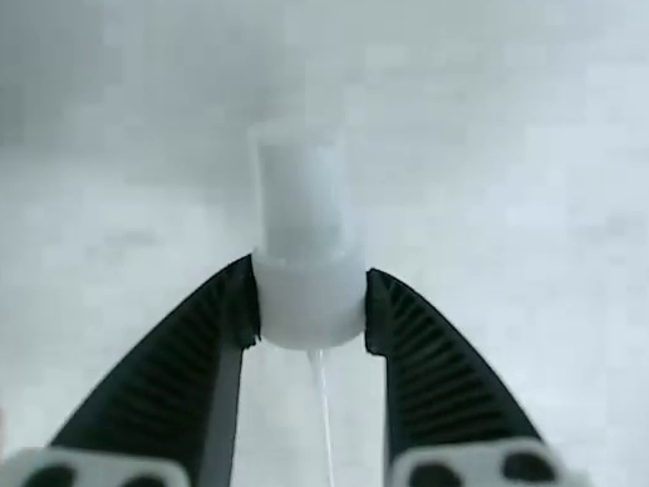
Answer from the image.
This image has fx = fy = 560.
Operator: How far does the camera sit from the point at column 187, row 266 in m?
Robot: About 0.158 meters
Operator: Which of the two, the point at column 65, row 446 or the point at column 638, row 377, is further from the camera?
Robot: The point at column 638, row 377
Operator: dist the point at column 65, row 446 to the point at column 177, row 355 in m?
Robot: About 0.024 meters
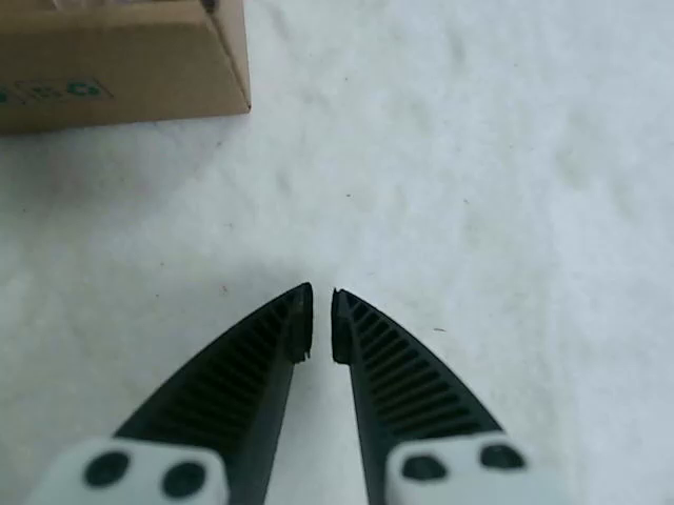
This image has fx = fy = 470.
Operator: How far does the camera sit from the point at column 643, row 417 in m?
Robot: About 0.158 meters
Operator: dist the point at column 344, row 249 to the point at column 341, row 233 in m?
Robot: About 0.006 meters
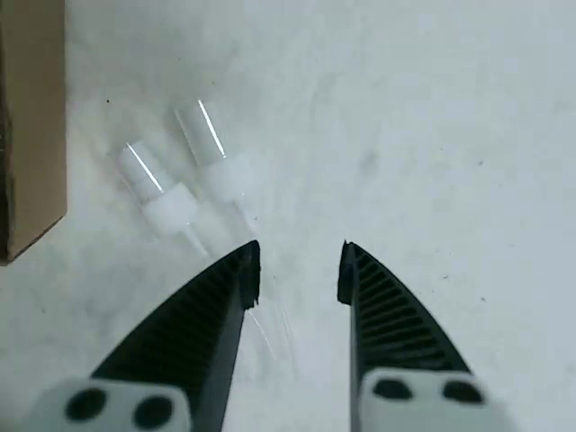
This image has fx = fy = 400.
Operator: How far does the camera sit from the point at column 370, row 94 in m?
Robot: About 0.194 meters
Operator: dist the point at column 370, row 94 to the point at column 323, row 155 in m?
Robot: About 0.036 meters
